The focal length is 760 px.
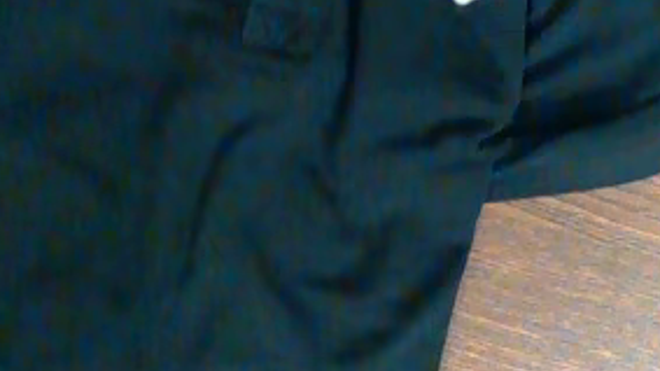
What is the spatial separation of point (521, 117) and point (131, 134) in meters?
0.149

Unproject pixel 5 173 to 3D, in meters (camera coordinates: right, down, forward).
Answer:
(-0.121, -0.004, 0.305)

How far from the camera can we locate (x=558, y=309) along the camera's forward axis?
0.977ft

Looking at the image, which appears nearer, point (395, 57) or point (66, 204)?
point (395, 57)

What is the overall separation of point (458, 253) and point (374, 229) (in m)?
0.034

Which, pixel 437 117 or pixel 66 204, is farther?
pixel 66 204

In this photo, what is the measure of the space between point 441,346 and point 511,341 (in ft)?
0.095

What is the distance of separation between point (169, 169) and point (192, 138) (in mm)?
15

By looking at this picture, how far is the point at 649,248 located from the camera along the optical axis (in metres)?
0.293

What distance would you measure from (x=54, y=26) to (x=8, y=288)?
0.333 feet

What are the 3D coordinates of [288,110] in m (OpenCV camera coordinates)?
(-0.015, -0.028, 0.291)

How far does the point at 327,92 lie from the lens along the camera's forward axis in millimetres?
287

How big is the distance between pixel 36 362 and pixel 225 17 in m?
0.153

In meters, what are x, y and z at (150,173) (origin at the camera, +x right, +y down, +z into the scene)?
(-0.067, -0.004, 0.301)

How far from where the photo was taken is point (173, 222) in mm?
302

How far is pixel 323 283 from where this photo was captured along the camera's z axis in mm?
299

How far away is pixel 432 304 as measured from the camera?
296mm

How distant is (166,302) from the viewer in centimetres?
30.4

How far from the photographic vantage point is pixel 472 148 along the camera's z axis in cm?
28.3

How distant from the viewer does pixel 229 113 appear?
295mm
